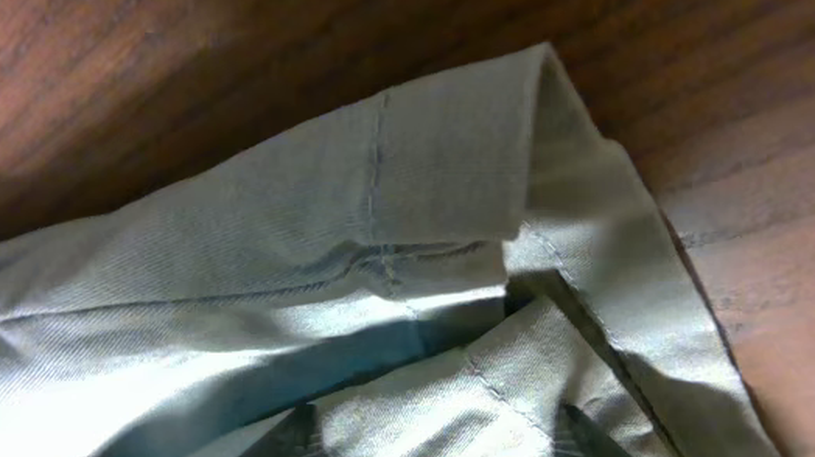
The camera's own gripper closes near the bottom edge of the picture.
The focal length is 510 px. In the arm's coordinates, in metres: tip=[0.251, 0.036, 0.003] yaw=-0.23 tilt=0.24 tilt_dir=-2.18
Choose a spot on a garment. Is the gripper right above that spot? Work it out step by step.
Garment: pixel (517, 317)
Going straight down, the gripper lands at: (441, 412)
Offset right in the picture ≈ 0.013 m
Offset up in the picture ≈ 0.024 m
Picture right, in the arm's axes = (cos(yaw), sin(yaw)) = (cos(-0.23), sin(-0.23)) = (0.974, -0.228)
Picture up, in the arm's axes = (-sin(yaw), cos(yaw)) = (0.228, 0.974)
Move = offset right × picture right + offset up × picture up = 0.013 × (0.974, -0.228) + 0.024 × (0.228, 0.974) = (0.018, 0.020) m
Goal = tip + move = (0.251, 0.036) + (0.018, 0.020) = (0.269, 0.056) m
Length of the move = √(0.018² + 0.020²) = 0.027 m
Lined up (within 0.02 m)? 0.027 ≥ 0.02, so no
